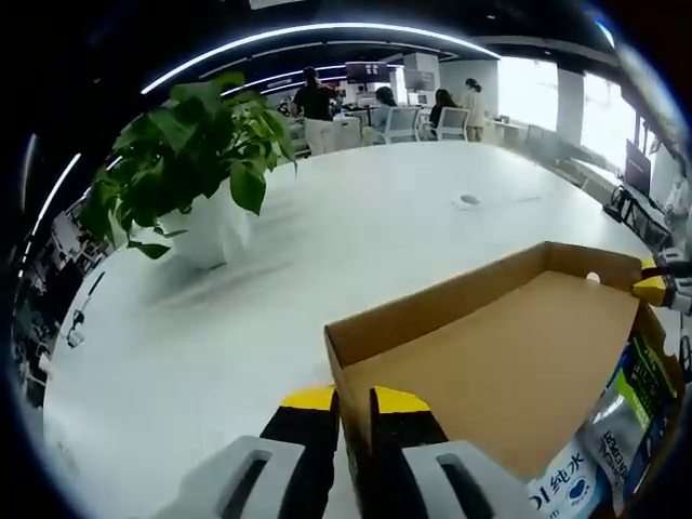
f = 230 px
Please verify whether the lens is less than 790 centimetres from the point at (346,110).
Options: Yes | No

Yes

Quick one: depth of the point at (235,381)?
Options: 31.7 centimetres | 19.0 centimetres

19.0 centimetres

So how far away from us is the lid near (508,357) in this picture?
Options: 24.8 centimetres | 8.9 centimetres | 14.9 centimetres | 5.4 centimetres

14.9 centimetres

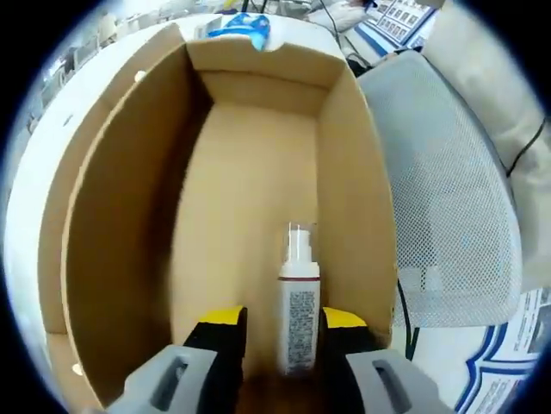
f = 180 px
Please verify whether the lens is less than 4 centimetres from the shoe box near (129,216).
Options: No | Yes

No

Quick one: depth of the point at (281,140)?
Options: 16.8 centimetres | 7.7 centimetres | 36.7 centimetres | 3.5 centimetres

16.8 centimetres

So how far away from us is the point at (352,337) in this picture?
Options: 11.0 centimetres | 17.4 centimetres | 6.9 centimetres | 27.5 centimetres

6.9 centimetres

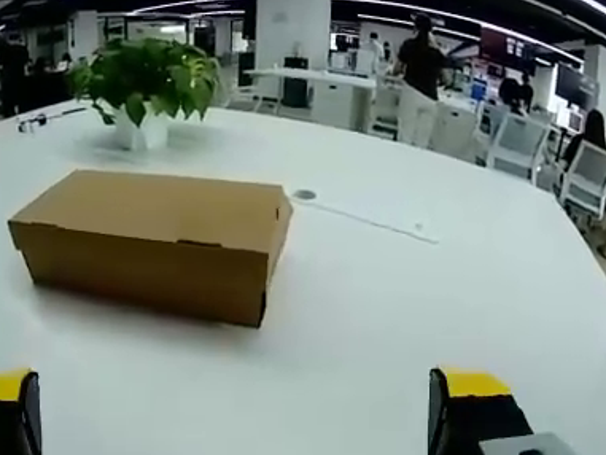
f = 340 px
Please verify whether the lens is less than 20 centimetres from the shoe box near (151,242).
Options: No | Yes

No

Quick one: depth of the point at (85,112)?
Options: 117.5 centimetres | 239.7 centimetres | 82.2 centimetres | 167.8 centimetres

117.5 centimetres

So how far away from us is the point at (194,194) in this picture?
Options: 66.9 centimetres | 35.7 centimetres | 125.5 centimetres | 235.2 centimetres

35.7 centimetres

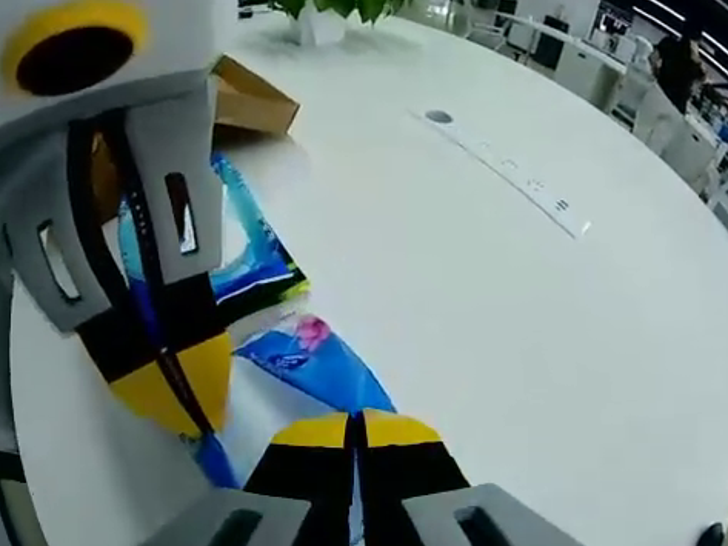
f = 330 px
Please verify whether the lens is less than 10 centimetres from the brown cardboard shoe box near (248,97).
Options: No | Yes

No

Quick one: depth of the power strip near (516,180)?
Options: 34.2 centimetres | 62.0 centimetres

34.2 centimetres

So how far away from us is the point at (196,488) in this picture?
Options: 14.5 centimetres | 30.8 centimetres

14.5 centimetres

